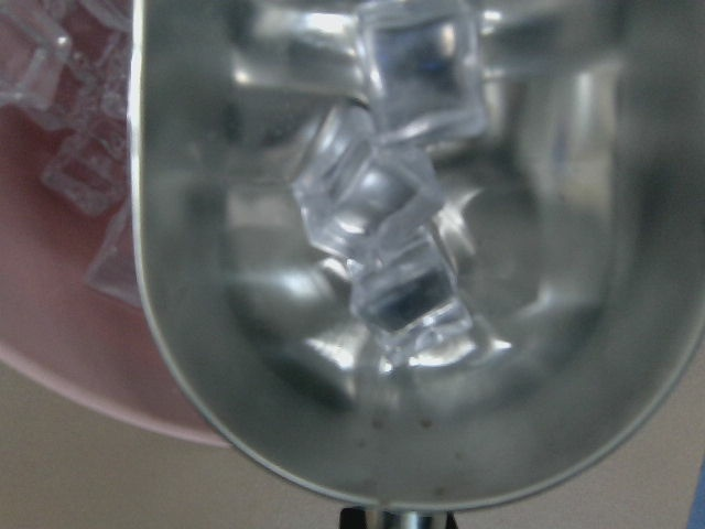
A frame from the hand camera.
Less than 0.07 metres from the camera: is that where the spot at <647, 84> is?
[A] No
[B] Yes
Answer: A
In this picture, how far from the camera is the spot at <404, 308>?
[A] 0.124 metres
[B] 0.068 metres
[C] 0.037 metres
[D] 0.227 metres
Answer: A
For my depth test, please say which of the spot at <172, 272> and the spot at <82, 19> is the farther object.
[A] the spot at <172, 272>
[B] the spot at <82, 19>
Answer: B
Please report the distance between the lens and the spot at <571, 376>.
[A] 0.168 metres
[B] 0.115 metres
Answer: B
